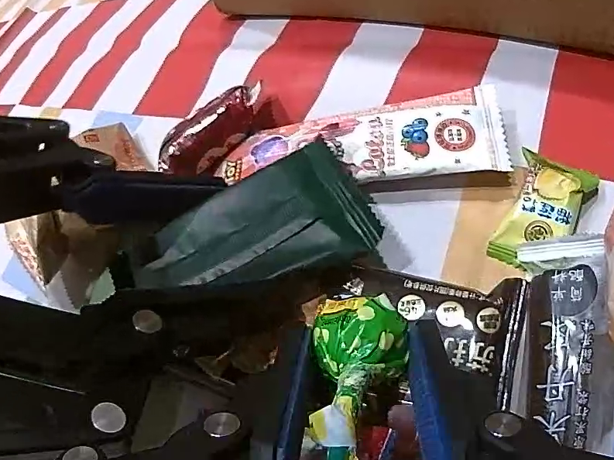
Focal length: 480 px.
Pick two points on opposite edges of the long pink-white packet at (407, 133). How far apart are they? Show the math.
Actual size ≈ 10.5 cm
Edges: (237, 146), (504, 127)
Apparent size = √((504 - 237)² + (146 - 127)²) = 268 px
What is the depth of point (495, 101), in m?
0.173
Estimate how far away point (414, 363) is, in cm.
10.6
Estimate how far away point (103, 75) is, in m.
0.263
